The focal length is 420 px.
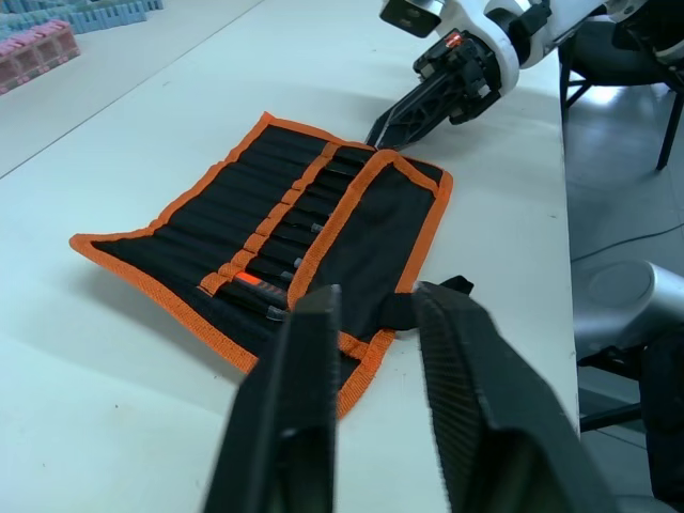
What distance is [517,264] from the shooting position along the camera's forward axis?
252mm

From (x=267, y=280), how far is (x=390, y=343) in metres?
0.078

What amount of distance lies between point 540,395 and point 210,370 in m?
0.166

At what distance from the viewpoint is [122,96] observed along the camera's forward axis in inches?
14.83

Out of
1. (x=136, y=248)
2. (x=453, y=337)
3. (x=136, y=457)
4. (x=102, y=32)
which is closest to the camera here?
(x=453, y=337)

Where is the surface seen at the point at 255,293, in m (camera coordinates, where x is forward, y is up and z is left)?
(0.230, -0.021, 0.047)

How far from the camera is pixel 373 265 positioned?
0.826 feet

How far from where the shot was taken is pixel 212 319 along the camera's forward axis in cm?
21.3

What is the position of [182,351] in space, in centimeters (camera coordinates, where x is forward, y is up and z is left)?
(20.4, -4.6, 7.7)

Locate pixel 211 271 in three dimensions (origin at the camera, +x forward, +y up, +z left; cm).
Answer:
(23.8, -0.9, 7.4)

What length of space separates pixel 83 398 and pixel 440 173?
25.7cm

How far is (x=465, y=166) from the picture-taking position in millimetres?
319

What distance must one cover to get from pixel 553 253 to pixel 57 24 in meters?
0.497

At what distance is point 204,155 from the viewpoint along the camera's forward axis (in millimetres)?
314

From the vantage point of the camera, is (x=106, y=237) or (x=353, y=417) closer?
(x=353, y=417)

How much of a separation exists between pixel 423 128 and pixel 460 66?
50 mm

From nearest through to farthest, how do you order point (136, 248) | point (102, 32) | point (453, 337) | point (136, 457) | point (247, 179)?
1. point (453, 337)
2. point (136, 457)
3. point (136, 248)
4. point (247, 179)
5. point (102, 32)

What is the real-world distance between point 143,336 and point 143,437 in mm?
51

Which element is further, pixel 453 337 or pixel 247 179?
pixel 247 179

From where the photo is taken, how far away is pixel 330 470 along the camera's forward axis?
64 millimetres

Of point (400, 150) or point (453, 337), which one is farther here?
point (400, 150)

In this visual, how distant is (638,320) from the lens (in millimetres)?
411

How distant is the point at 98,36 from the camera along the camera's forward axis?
47.0cm
